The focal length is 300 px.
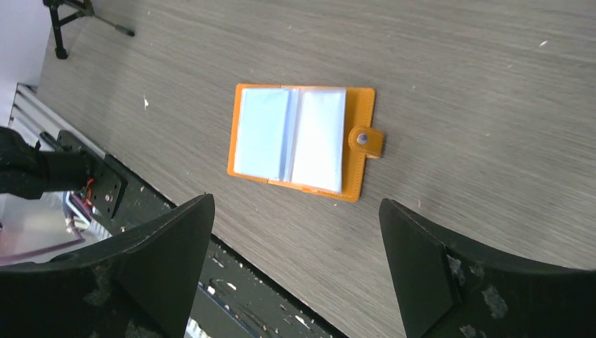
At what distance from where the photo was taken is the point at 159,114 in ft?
1.36

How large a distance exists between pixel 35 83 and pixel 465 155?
2.673ft

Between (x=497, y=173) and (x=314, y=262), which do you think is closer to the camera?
(x=497, y=173)

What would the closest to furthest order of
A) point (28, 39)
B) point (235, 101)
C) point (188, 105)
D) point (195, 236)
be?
1. point (195, 236)
2. point (235, 101)
3. point (188, 105)
4. point (28, 39)

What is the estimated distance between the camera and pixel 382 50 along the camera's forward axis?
0.900 ft

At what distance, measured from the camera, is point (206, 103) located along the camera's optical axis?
374 millimetres

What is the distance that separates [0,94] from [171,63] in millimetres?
470

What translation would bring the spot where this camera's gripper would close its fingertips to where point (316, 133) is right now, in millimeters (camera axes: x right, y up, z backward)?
(19, 52, -141)

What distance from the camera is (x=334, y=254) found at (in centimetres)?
29.5

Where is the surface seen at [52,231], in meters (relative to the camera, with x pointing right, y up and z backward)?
(-0.450, -0.111, -0.546)

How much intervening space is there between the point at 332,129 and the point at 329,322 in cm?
18.8

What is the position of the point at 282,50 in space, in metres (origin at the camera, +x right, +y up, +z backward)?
(-0.018, 0.127, -0.323)

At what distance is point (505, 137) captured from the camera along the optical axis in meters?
0.23

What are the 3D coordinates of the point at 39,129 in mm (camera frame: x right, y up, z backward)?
(-497, 77, -573)

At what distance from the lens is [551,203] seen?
0.713 ft

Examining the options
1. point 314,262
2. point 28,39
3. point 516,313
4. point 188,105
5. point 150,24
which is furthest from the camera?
point 28,39

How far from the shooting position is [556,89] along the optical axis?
0.711 feet

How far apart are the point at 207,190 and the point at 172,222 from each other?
0.28m

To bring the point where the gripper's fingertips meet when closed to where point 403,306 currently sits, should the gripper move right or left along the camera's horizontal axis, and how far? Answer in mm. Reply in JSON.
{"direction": "right", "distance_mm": 43}

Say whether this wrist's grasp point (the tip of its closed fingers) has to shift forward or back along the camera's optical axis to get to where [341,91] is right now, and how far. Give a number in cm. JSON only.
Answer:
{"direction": "forward", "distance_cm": 11.8}

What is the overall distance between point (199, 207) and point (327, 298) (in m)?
0.21

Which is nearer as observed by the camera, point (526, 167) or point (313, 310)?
point (526, 167)

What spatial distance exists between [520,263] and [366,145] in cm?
18.1

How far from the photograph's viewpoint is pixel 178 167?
39.7cm

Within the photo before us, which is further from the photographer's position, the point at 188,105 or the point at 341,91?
the point at 188,105

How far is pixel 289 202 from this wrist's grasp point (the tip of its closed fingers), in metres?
0.17

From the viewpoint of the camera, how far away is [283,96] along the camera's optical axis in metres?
0.31
